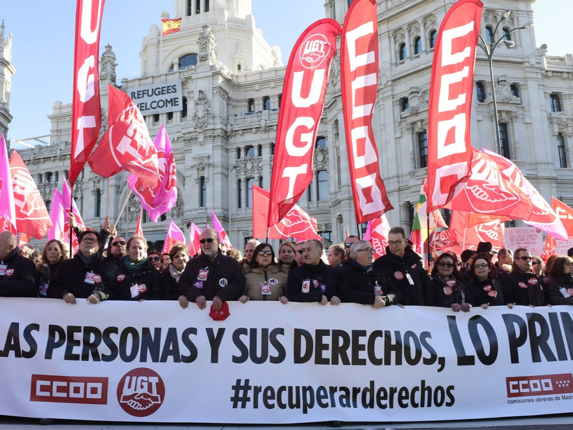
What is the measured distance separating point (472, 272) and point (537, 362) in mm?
1447

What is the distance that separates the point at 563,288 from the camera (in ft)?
24.4

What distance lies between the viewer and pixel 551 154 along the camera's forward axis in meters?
31.3

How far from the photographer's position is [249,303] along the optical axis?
624 cm

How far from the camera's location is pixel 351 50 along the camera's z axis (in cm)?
941

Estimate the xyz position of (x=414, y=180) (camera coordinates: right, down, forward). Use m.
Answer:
(7.06, -1.89, 30.59)

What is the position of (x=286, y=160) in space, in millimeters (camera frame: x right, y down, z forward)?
(-5, -879, 8845)

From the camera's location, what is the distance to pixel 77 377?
5851 mm

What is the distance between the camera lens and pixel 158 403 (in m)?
5.83

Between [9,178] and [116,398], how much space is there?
9.19m

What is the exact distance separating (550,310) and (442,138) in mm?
3324

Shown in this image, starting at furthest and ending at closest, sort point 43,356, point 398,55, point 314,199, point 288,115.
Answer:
point 314,199
point 398,55
point 288,115
point 43,356

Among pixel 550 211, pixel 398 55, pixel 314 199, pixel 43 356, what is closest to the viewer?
pixel 43 356

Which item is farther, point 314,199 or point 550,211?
point 314,199

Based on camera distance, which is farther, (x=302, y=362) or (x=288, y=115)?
(x=288, y=115)

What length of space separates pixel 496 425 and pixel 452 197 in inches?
165

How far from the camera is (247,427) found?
228 inches

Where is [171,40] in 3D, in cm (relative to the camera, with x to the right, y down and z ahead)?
(-1185, -1788, 5555)

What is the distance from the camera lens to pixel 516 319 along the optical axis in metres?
6.67

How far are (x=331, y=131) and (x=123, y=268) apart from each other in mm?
33406

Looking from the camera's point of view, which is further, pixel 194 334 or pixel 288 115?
pixel 288 115

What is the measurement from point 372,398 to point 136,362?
2.65 metres

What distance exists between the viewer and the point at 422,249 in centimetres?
1608
